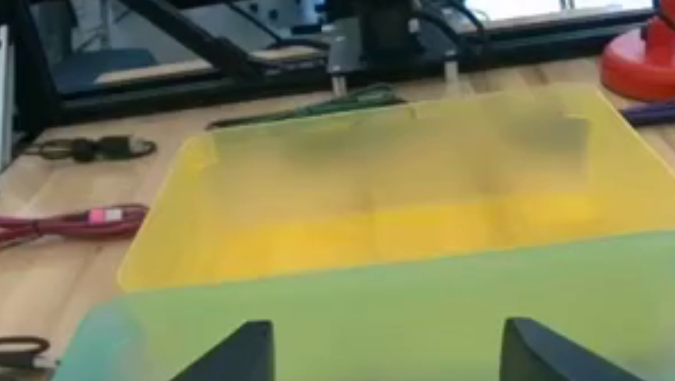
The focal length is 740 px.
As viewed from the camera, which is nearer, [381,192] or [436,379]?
[436,379]

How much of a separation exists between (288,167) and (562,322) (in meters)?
0.220

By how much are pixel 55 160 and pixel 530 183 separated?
1.393 ft

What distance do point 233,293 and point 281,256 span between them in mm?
150

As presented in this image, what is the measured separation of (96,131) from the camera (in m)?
0.723

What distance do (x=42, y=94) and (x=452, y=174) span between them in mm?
470

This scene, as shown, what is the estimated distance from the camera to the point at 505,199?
471mm

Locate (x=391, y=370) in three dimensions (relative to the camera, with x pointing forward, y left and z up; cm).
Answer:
(32.0, -2.3, -7.9)

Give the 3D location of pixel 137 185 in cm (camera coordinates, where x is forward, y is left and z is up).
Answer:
(58.8, 15.9, 0.3)

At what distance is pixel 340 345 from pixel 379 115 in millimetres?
185

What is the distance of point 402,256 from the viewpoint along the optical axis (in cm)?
43.2

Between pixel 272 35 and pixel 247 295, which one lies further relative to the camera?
pixel 272 35

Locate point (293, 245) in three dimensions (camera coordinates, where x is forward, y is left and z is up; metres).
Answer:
(0.461, 0.028, -0.034)

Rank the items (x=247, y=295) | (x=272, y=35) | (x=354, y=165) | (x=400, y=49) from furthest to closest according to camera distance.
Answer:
(x=272, y=35) → (x=400, y=49) → (x=354, y=165) → (x=247, y=295)

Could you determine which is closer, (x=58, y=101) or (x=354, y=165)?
(x=354, y=165)

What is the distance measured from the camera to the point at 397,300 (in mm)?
300

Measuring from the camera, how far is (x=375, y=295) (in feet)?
0.979

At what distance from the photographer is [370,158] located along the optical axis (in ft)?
1.537

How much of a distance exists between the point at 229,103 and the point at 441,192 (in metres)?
0.330

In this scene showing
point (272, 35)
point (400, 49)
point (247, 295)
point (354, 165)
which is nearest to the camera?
point (247, 295)

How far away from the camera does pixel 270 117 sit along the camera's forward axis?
651 millimetres

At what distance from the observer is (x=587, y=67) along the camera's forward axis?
2.239 ft

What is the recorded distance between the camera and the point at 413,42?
71.8 cm
